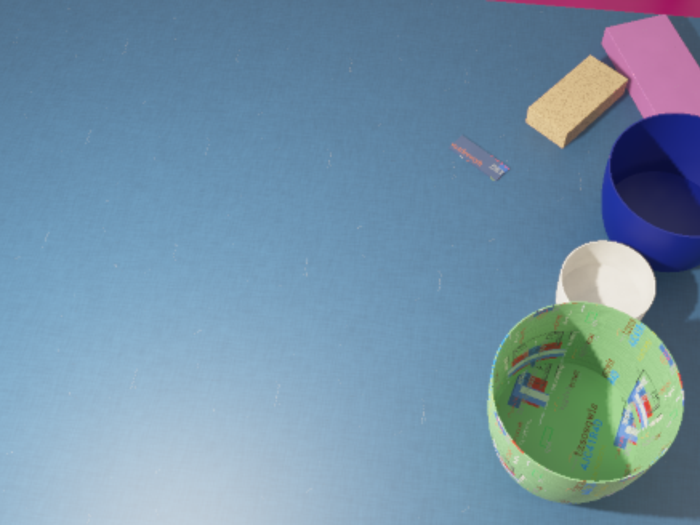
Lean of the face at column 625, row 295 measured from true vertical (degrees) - 90°
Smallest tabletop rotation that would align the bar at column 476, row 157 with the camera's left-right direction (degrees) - 45°
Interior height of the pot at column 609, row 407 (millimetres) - 149 mm
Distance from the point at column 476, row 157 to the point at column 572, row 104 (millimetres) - 165 mm
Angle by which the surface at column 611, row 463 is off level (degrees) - 0°
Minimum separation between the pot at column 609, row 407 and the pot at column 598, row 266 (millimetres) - 28 mm
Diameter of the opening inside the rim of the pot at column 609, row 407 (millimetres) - 200 mm
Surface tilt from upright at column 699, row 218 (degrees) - 90°
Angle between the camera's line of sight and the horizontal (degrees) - 60°
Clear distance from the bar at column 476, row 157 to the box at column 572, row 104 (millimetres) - 85 mm
